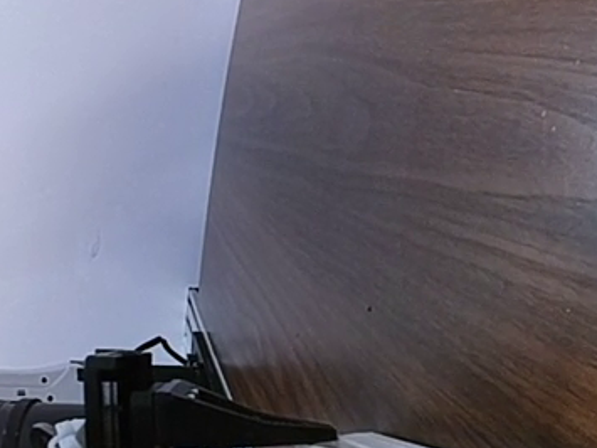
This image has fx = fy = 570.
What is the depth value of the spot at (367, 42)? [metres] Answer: 0.294 metres.
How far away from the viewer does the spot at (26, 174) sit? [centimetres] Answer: 68.7 centimetres.
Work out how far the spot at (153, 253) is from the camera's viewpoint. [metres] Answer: 0.758 metres.
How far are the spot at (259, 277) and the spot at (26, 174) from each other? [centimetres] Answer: 41.5 centimetres.
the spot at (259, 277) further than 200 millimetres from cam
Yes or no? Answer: Yes.
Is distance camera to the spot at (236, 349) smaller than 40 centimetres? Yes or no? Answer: No.
